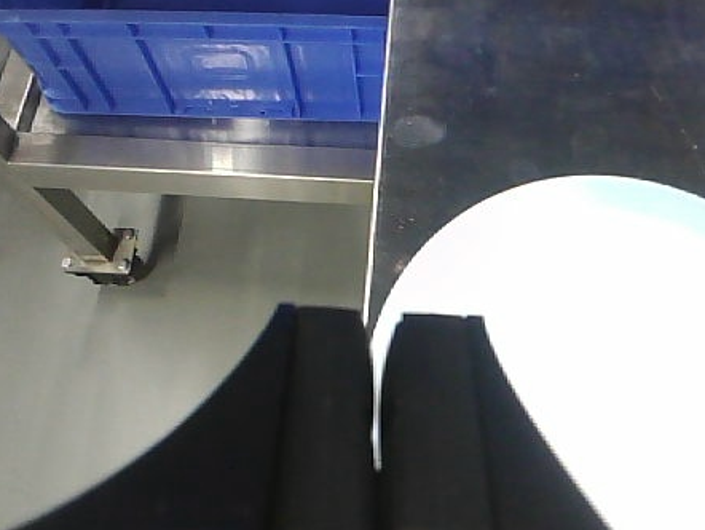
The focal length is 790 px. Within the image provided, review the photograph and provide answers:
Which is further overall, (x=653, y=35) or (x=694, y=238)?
(x=653, y=35)

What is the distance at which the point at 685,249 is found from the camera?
32.4 centimetres

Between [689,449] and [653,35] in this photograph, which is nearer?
[689,449]

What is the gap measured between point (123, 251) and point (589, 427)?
0.950 m

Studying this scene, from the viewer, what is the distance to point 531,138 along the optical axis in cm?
34.9

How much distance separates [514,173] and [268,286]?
898 millimetres

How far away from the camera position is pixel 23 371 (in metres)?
1.206

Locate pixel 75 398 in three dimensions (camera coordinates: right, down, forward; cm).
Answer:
(-40.1, 19.1, 118.1)

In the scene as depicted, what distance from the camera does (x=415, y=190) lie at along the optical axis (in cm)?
34.5

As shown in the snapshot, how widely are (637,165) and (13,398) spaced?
107.8 centimetres

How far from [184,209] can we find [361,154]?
55.7cm

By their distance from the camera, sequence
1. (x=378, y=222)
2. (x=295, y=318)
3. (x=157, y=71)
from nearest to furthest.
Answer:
(x=295, y=318), (x=378, y=222), (x=157, y=71)

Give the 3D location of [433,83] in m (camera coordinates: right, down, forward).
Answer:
(0.038, -0.084, 0.362)

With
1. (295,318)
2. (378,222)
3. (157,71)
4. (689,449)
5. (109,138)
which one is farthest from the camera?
(109,138)

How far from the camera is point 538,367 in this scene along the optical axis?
31.4 cm

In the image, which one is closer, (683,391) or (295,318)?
(295,318)

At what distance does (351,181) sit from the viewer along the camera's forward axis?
78.7 centimetres

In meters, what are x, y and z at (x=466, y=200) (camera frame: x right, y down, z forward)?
(0.050, -0.028, 0.341)

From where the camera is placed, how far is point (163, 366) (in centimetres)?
118.6

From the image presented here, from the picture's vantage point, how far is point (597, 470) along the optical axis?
298mm

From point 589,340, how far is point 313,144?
534 mm

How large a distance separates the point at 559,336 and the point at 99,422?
38.39 inches

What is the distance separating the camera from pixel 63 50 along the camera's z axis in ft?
2.439
